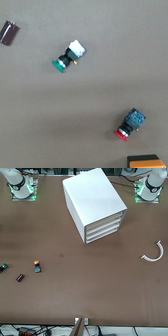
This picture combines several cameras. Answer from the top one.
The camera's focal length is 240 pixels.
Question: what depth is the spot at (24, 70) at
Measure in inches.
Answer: The depth is 22.7 inches.

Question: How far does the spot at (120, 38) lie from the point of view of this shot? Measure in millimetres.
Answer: That's 576 millimetres.

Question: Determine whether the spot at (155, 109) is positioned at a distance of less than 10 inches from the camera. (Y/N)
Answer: N

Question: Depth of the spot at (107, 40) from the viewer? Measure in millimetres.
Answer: Around 575 millimetres.

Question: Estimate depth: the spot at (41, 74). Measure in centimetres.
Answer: Its depth is about 58.0 centimetres.

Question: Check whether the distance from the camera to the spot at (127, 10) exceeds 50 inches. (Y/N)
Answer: N

